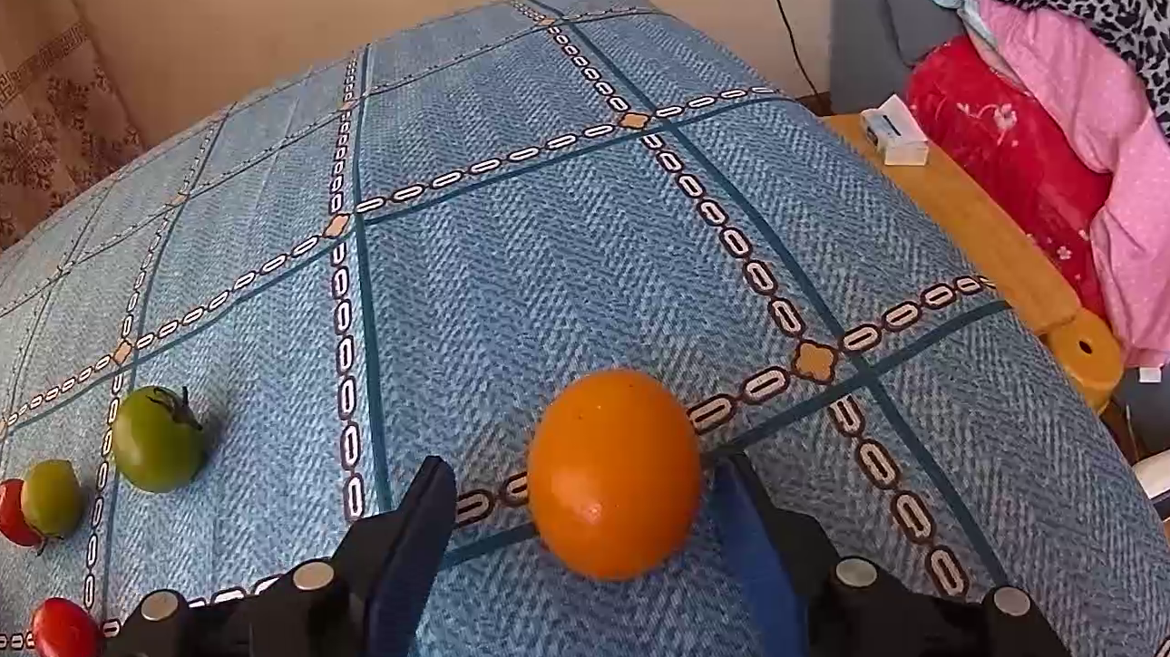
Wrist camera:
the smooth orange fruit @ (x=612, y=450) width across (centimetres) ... 3.4
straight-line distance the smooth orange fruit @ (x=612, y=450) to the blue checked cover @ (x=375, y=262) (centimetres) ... 12.4
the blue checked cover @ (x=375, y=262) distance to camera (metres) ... 0.185
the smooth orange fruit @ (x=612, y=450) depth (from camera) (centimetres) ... 10.0
